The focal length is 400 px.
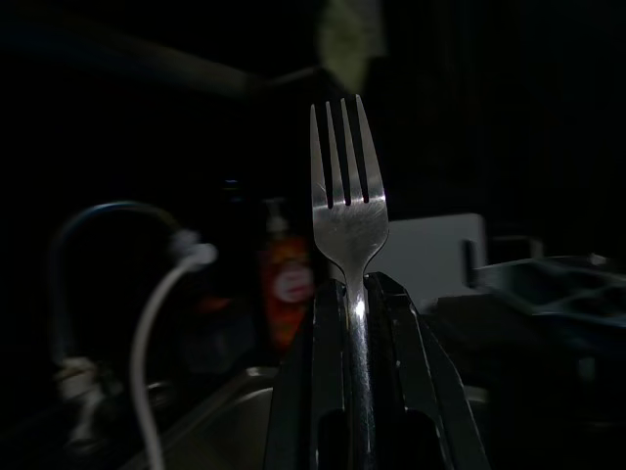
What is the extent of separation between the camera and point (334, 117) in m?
0.129

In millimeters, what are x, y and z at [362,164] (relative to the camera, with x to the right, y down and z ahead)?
(15, -22, 122)

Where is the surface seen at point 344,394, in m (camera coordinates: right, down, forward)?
(0.005, 0.027, 0.067)

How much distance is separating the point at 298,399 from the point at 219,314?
605 millimetres

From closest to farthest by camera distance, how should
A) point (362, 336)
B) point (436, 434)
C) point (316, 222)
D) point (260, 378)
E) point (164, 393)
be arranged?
point (436, 434) → point (362, 336) → point (316, 222) → point (164, 393) → point (260, 378)

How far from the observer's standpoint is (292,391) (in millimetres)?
72

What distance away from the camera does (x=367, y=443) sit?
0.230 feet

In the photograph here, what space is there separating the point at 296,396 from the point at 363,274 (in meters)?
0.043

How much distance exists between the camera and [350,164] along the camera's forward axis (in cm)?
12.0

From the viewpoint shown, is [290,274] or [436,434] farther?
[290,274]

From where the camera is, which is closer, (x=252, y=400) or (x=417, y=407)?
(x=417, y=407)

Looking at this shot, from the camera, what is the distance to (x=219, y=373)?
2.107 ft

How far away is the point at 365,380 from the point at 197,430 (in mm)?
555

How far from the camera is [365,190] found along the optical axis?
11.8 centimetres

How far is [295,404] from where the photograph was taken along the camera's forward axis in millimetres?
69

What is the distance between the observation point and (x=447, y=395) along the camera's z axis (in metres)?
0.068

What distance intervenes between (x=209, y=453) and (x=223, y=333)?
17.7cm

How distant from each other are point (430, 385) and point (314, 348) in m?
0.022

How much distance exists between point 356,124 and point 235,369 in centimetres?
61.3

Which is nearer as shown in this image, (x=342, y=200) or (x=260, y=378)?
(x=342, y=200)

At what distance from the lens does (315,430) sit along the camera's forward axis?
0.062 meters

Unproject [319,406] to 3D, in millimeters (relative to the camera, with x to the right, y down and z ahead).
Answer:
(1, 28, 65)

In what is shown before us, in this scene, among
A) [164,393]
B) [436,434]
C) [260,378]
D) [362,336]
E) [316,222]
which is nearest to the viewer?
[436,434]
